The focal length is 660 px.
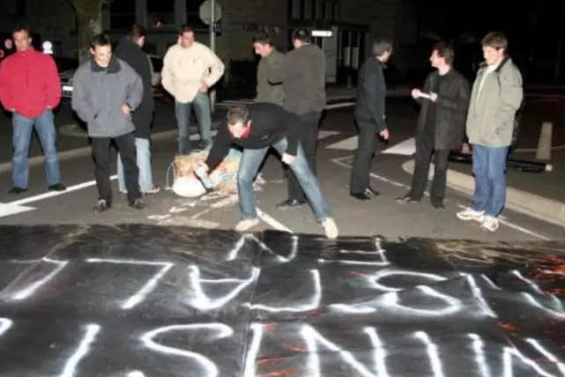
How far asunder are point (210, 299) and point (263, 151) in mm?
2040

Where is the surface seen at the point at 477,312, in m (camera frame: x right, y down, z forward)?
(1.38, 0.87, 4.62)

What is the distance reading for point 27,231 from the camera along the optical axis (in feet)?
20.8

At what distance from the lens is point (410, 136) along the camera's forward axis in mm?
14798

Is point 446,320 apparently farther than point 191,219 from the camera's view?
No

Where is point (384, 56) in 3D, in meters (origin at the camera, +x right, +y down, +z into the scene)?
(1.16, -1.49, 7.41)

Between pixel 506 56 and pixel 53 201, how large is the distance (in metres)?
5.29

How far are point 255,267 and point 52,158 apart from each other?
3.85 meters

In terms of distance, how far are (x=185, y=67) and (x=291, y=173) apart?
2.45 metres

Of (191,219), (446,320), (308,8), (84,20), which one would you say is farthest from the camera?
(308,8)

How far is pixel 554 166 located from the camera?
1030cm

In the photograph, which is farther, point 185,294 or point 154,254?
point 154,254

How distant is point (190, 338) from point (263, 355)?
513mm

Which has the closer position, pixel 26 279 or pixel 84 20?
pixel 26 279

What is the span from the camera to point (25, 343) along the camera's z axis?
4026mm

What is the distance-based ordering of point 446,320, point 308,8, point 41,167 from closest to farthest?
point 446,320
point 41,167
point 308,8

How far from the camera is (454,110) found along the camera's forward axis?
7.21 m

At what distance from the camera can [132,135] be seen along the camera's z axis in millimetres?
7424

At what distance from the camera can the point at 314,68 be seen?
7410 millimetres

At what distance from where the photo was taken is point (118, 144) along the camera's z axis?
23.8 feet

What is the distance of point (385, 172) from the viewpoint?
10178 mm

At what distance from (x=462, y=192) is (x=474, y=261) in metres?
3.22

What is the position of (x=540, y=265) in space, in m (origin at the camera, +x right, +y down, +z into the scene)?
(2.22, 0.66, 5.63)
